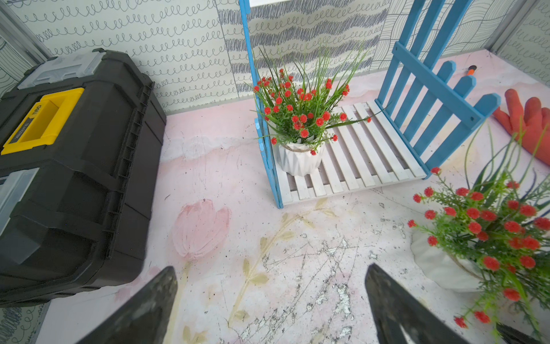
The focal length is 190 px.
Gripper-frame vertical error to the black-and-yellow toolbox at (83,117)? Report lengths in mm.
21 up
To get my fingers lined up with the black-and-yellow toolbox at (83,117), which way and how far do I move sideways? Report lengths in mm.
278 to the left
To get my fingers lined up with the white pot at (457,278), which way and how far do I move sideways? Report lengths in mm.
239 to the right
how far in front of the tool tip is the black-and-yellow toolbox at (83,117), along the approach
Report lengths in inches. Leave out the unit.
8.7
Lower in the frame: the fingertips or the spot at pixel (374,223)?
the fingertips
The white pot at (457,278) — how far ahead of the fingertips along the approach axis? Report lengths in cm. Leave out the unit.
9.8
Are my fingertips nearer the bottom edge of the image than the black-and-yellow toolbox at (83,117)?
yes
